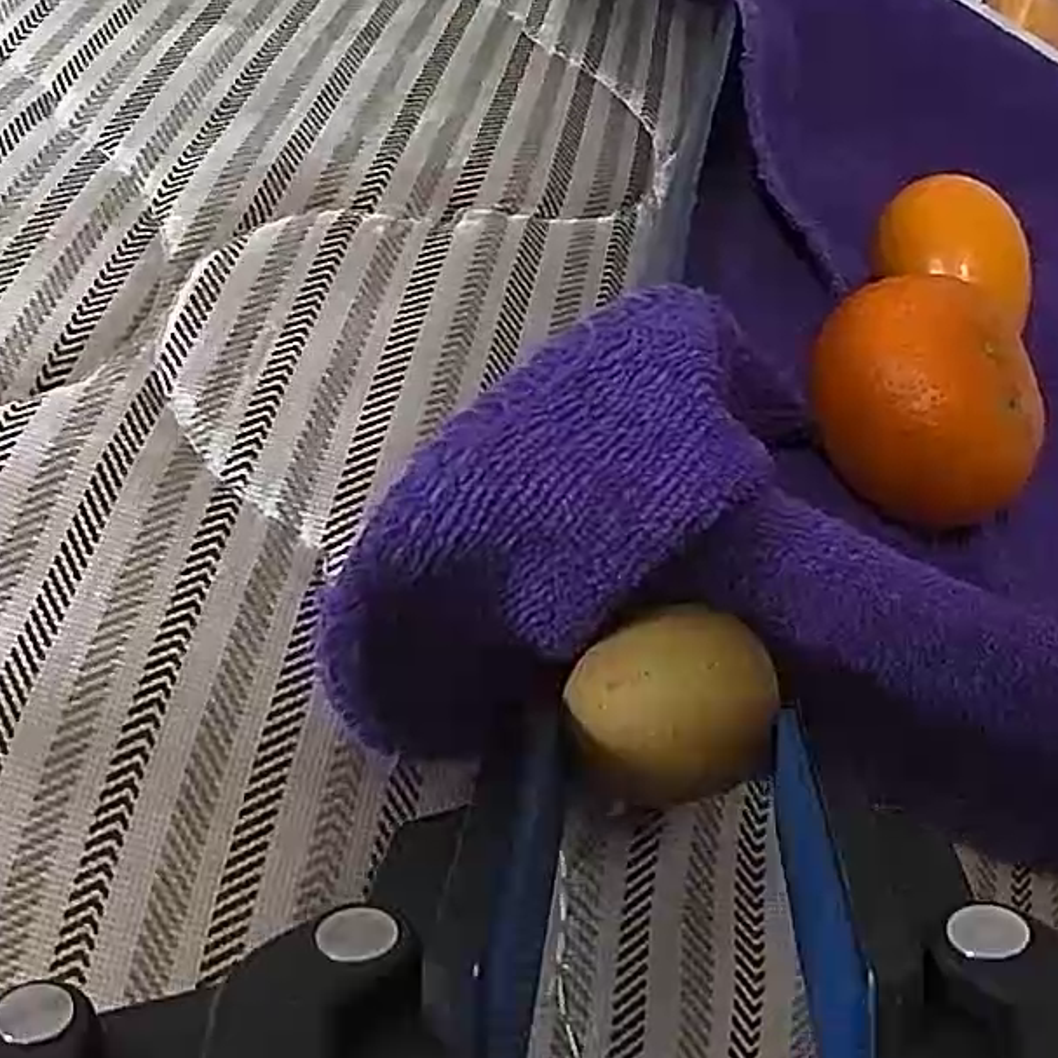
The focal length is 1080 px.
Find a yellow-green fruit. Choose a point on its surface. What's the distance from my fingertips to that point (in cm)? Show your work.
Where the fingertips would meet: pixel (664, 735), depth ≈ 13.1 cm
Yellow-green fruit: pixel (673, 703), depth ≈ 11.5 cm
Forward = object depth − fingertip depth = 11.5 − 13.1 = -1.6 cm
Right of the fingertips ≈ 0.1 cm
Down from the fingertips ≈ -0.8 cm
Total distance = √(forward² + right² + down²) = √((-1.6)² + 0.1² + (-0.8)²) = 1.8 cm
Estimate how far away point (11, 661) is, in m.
0.10
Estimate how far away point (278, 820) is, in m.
0.11
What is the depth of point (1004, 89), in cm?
27.0
